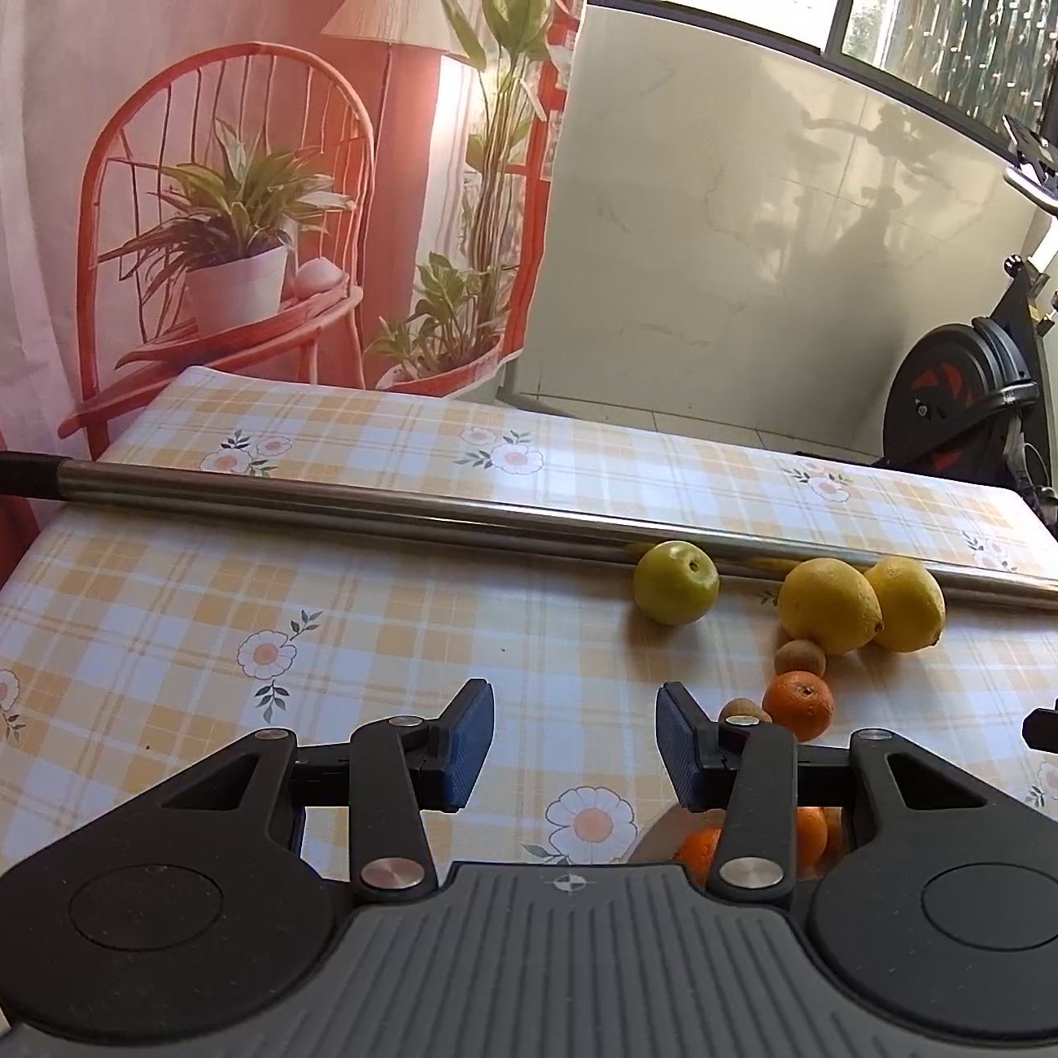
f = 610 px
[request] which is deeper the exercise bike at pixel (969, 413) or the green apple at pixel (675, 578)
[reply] The exercise bike is deeper.
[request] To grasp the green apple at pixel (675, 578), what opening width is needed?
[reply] Best guess: 4.7 cm.
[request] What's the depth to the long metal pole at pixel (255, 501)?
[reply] 33.2 cm or so.
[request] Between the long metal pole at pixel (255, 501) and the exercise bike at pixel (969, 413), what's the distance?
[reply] It comes to 128.7 cm.
